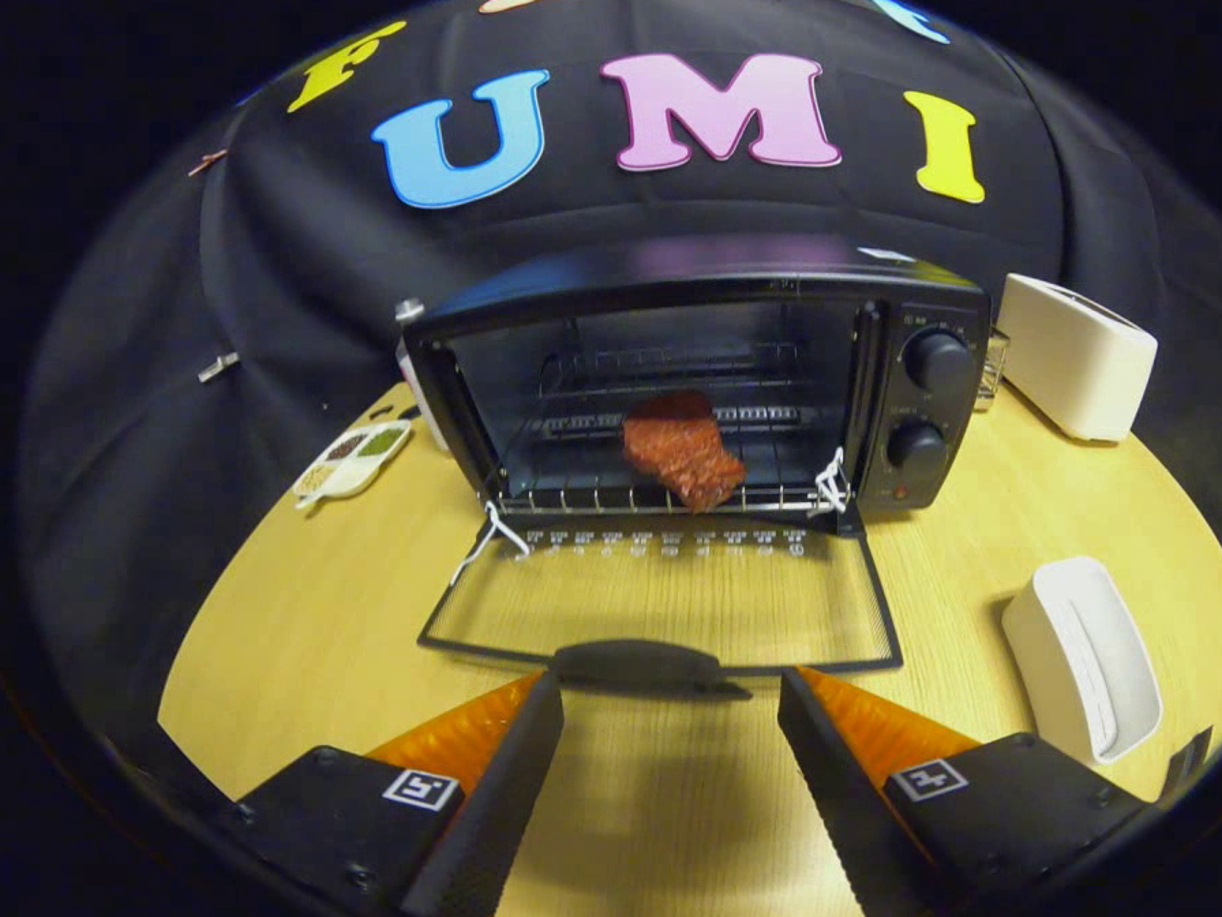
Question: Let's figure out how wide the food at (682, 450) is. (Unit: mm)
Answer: I'd say 52 mm.

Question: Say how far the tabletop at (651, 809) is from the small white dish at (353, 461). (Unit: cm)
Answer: The distance is about 51.4 cm.

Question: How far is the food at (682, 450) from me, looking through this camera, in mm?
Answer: Looks like 256 mm.

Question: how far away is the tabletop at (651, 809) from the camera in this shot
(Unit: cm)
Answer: I'd estimate 16.7 cm.

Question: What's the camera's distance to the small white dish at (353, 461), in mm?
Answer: 445 mm.

